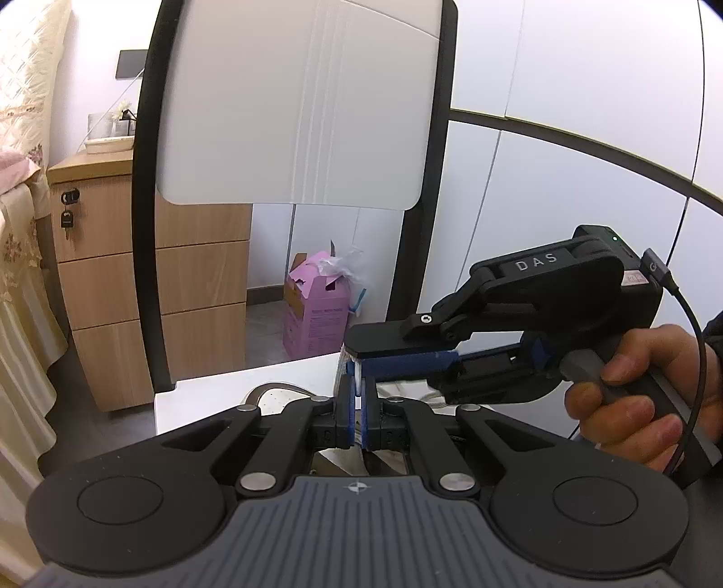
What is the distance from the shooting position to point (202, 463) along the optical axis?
0.062 m

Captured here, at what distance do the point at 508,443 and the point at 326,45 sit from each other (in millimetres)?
351

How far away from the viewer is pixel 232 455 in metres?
0.072

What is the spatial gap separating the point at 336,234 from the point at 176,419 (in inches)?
30.52

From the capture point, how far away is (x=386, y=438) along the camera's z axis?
94 millimetres

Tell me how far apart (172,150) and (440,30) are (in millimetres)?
346

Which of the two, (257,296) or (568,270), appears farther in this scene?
(257,296)

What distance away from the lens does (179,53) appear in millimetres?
200

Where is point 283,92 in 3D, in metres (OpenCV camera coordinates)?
(-0.068, -0.193, 0.264)

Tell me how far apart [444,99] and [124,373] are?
0.772m

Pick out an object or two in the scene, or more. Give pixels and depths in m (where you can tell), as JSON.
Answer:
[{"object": "shoe", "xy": [276, 396], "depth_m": 0.252}, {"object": "lace", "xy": [358, 376]}, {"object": "pink box", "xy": [316, 312], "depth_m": 0.890}]

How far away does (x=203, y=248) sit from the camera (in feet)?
1.974

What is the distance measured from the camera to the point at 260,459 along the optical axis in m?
0.067

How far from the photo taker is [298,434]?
80mm

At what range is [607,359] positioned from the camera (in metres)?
0.145

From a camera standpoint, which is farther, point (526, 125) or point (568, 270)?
point (526, 125)

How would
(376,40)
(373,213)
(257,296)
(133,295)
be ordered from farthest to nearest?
(257,296)
(373,213)
(133,295)
(376,40)

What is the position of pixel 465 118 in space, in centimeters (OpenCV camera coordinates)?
(21.4, -36.0, 56.9)
